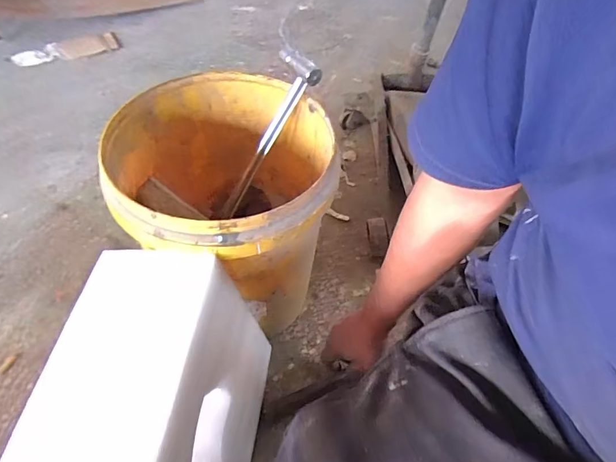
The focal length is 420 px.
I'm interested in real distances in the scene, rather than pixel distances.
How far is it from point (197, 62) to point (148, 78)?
0.538 ft

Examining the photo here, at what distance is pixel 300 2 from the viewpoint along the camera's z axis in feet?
5.044

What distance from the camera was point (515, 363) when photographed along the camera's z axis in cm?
33.3

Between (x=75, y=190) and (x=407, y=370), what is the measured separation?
2.905 feet

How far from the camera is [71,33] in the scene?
140.8 centimetres

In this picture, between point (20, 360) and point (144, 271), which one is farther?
point (20, 360)

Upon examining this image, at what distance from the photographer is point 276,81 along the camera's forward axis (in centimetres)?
63.0

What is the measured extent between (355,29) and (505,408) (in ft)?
4.632

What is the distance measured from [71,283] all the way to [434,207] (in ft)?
2.344

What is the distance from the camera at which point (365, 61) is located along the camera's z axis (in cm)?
137.1

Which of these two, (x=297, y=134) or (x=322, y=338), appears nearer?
(x=297, y=134)

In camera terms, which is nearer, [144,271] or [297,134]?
[144,271]

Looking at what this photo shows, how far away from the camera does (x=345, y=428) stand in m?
0.330

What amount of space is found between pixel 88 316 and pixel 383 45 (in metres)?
1.282

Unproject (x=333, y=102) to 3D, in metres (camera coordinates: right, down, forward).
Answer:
(0.074, -0.381, 1.233)

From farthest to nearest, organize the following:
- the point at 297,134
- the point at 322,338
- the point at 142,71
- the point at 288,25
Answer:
1. the point at 288,25
2. the point at 142,71
3. the point at 322,338
4. the point at 297,134

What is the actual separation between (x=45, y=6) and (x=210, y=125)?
3.741ft

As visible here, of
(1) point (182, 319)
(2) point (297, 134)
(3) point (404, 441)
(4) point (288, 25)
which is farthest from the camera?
(4) point (288, 25)

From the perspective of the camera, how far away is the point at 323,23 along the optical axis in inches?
57.46

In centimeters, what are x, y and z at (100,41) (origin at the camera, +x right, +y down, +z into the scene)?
(-68.2, -62.4, 135.9)

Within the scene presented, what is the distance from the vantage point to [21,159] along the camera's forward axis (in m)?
1.004

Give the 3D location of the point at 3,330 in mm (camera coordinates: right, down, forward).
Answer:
(-547, 178, 737)

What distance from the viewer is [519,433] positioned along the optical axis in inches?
12.23
